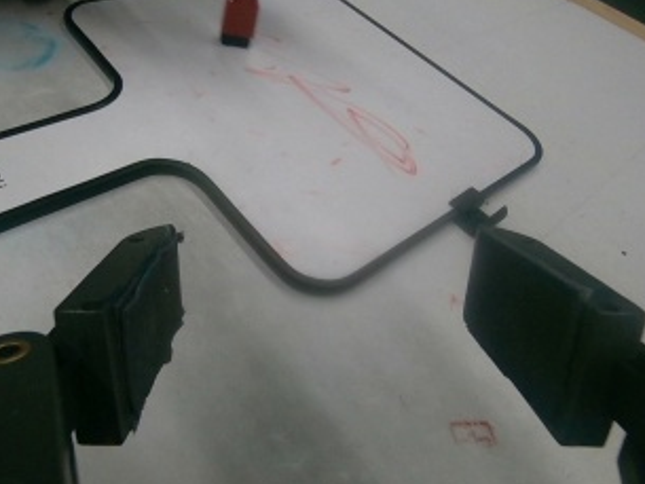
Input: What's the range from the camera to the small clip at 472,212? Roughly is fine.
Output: 19 cm
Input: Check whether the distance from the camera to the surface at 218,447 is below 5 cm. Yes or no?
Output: no
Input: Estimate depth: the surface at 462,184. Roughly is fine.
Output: 20 cm
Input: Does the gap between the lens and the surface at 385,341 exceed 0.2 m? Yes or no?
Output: no
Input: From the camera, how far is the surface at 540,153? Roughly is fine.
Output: 23 cm
